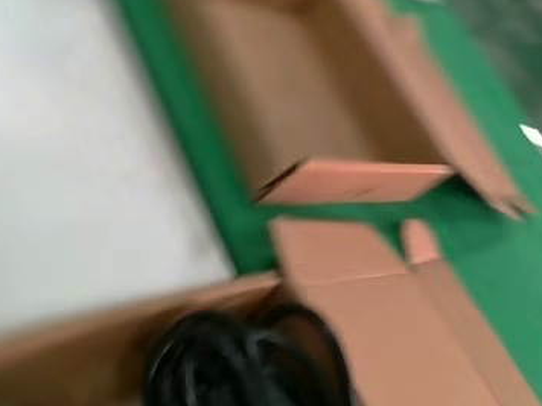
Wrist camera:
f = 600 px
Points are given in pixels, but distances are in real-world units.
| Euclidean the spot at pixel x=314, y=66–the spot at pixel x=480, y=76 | 34.8 centimetres |
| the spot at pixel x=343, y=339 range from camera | 31.5 centimetres |
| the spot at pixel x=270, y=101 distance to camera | 47.7 centimetres |
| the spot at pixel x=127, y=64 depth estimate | 42.6 centimetres |
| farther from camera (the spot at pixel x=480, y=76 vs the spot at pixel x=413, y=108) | the spot at pixel x=480, y=76 |
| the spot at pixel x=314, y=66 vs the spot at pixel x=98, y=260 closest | the spot at pixel x=98, y=260 |
